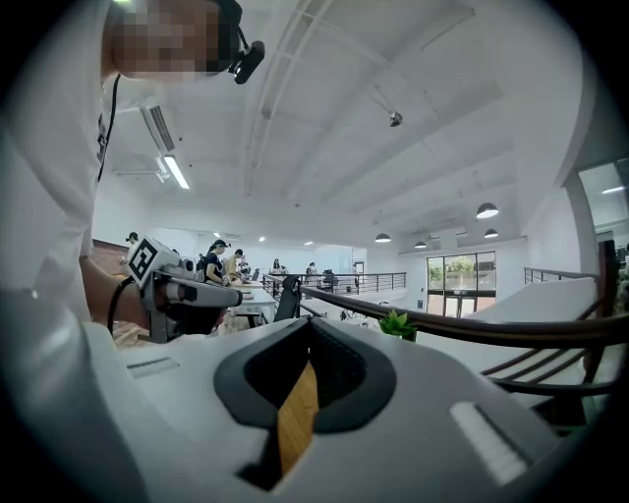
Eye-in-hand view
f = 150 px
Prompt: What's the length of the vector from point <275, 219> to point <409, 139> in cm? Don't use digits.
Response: four hundred sixty-two centimetres

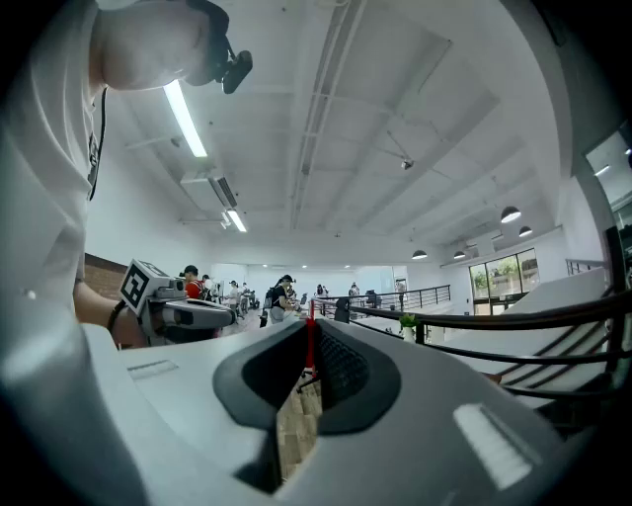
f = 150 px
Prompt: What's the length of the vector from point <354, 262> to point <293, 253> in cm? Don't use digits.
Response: two hundred fifty-seven centimetres

